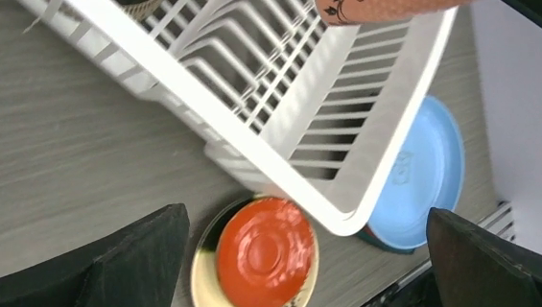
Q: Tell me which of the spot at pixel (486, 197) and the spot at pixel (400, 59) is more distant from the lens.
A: the spot at pixel (486, 197)
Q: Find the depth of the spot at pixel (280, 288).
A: 43.1 centimeters
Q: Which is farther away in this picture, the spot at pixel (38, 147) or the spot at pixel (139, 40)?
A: the spot at pixel (38, 147)
